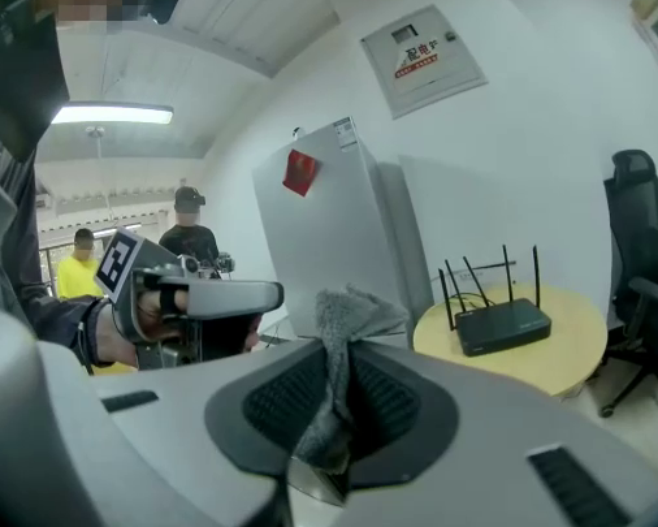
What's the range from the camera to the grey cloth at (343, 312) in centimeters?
About 10.4 centimetres.
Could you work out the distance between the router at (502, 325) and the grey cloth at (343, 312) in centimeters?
About 57.7 centimetres.
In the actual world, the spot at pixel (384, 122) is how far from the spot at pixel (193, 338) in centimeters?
About 126.1 centimetres.
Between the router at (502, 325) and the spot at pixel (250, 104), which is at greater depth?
The spot at pixel (250, 104).
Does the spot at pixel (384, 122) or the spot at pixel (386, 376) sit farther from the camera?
The spot at pixel (384, 122).
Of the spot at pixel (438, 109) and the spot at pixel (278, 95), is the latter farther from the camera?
Yes.
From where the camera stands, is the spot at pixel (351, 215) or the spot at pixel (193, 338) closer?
The spot at pixel (193, 338).
